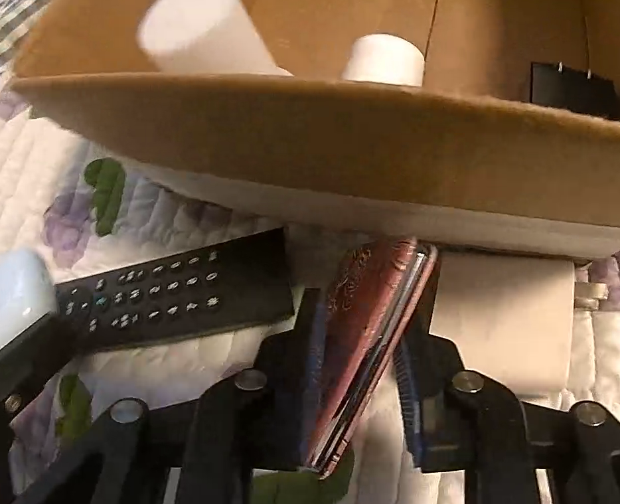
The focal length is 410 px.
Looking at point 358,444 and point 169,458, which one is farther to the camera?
point 358,444

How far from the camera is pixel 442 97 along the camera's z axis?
0.062m

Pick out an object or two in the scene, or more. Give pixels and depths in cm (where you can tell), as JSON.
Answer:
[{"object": "reddish patterned booklet", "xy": [366, 348]}, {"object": "black remote", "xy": [180, 288], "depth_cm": 16.8}, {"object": "open cardboard box", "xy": [359, 129], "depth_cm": 7.8}, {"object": "white charger block", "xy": [505, 321], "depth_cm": 12.5}]

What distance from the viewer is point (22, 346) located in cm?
10.7

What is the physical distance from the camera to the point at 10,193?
203 mm

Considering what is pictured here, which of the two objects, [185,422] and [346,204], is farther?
[346,204]

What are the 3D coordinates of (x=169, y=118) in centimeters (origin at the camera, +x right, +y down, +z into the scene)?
(-3.6, -3.3, 9.6)

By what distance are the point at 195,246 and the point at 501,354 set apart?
5.56 inches

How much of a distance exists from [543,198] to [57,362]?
15.7cm

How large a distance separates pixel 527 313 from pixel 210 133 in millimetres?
113

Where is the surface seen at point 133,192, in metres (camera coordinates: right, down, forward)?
(-0.097, -0.030, 0.209)

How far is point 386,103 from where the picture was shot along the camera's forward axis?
67mm

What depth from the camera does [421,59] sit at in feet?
0.528

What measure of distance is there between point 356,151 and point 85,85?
75mm

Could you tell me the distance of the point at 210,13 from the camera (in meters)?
0.098

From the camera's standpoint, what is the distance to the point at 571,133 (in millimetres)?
58

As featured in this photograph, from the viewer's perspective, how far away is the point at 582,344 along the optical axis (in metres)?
0.126

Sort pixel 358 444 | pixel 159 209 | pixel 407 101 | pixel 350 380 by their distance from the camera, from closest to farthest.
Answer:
pixel 407 101 → pixel 350 380 → pixel 358 444 → pixel 159 209
